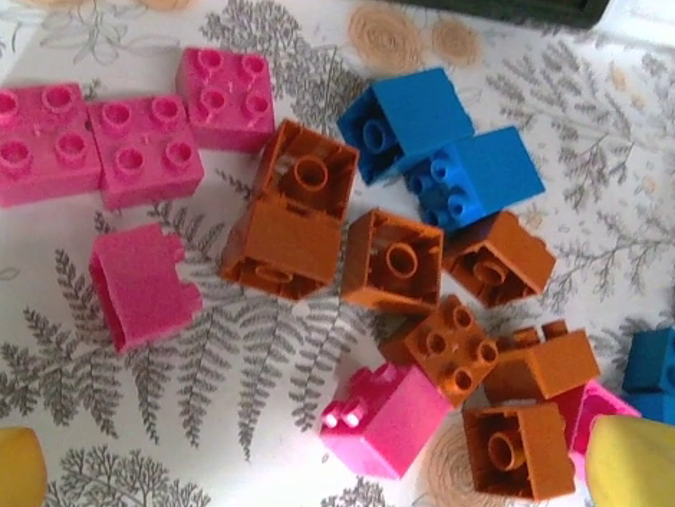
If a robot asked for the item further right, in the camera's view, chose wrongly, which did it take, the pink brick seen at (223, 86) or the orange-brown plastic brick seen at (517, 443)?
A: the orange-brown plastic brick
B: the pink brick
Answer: B: the pink brick
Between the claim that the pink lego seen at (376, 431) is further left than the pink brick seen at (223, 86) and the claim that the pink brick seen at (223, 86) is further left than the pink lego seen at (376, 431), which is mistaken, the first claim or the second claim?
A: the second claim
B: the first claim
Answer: B: the first claim
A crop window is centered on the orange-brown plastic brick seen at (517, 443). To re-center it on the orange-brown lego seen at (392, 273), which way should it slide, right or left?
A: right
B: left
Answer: B: left
